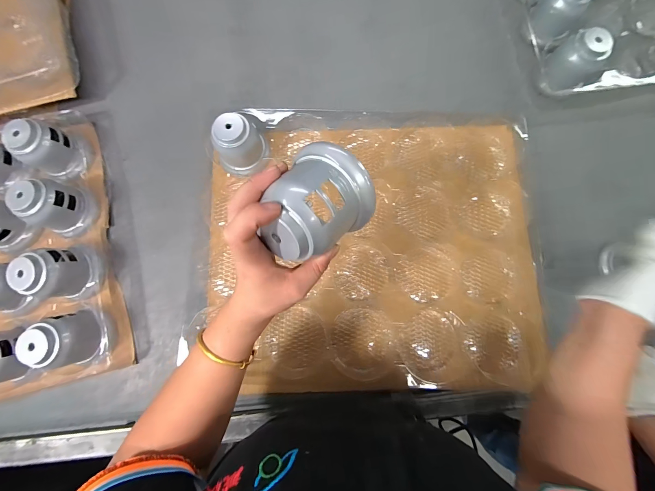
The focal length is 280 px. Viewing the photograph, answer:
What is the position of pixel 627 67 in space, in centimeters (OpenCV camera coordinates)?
(60.1, -35.7, 56.9)

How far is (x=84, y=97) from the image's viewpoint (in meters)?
0.53

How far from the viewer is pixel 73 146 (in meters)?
0.49

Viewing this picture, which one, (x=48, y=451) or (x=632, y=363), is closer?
(x=632, y=363)

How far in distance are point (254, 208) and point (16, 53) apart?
663 mm

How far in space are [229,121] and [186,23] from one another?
0.31 m

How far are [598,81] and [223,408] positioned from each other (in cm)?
78.7

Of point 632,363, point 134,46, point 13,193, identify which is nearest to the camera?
point 632,363

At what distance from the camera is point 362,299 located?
47.7 centimetres

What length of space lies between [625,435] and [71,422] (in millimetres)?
730

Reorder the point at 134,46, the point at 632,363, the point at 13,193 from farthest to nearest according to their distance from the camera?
the point at 134,46
the point at 13,193
the point at 632,363

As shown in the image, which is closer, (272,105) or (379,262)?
(379,262)

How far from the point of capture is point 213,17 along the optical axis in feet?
1.87

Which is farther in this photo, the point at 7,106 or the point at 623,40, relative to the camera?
the point at 623,40

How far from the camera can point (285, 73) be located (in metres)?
0.57

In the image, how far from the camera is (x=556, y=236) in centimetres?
50.5

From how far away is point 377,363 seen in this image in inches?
17.95

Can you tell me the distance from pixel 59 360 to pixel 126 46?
570 mm

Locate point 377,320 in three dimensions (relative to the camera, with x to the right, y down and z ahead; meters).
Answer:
(0.083, 0.124, 0.469)

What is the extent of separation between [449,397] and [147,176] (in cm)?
63.6

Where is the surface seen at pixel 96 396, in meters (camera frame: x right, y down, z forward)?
(-0.376, 0.246, 0.462)

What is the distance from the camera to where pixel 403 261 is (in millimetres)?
484

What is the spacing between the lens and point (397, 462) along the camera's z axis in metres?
0.20
